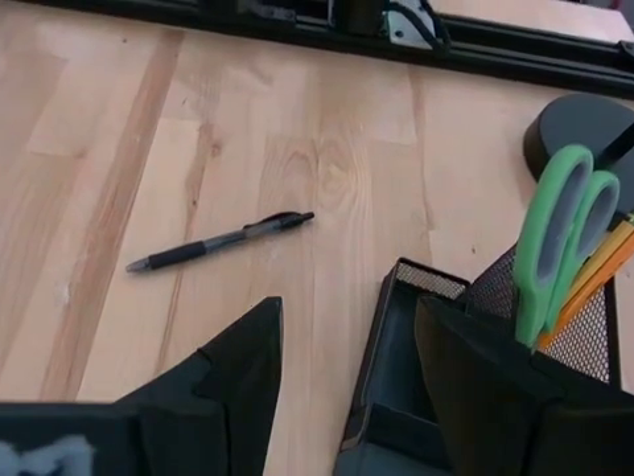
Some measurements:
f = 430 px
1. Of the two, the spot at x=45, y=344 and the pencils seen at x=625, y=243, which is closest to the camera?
pencils seen at x=625, y=243
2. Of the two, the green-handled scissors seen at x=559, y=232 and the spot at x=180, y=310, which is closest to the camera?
green-handled scissors seen at x=559, y=232
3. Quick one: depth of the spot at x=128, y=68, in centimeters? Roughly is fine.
39
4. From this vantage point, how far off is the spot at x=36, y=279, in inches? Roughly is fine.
11
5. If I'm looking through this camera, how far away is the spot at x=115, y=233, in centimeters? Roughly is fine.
30
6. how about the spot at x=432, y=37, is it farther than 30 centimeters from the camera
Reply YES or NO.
YES
